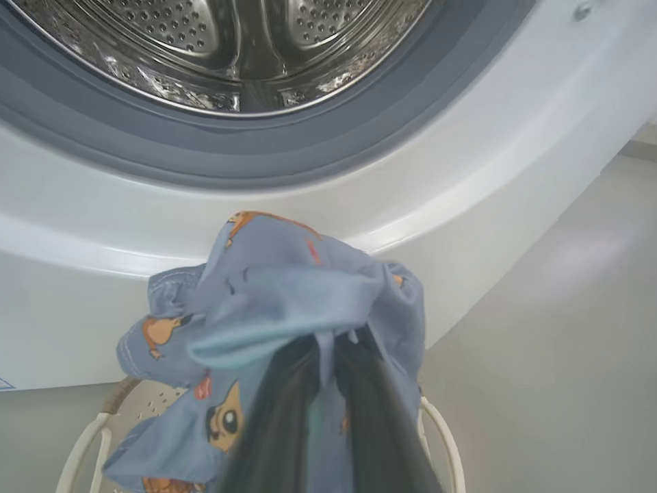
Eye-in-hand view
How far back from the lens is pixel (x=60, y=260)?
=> 23 cm
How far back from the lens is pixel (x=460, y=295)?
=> 33 cm
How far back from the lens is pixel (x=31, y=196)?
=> 20 cm
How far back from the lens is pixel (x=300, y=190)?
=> 24 cm
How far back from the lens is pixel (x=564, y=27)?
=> 16 cm
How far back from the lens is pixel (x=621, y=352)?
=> 57 cm
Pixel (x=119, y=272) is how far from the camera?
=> 25 cm
